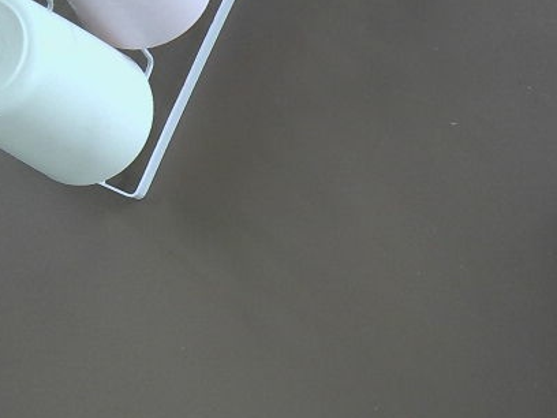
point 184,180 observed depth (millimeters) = 412
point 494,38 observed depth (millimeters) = 393
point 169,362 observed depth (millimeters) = 402
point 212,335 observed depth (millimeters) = 400
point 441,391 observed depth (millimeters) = 377
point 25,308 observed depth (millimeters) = 419
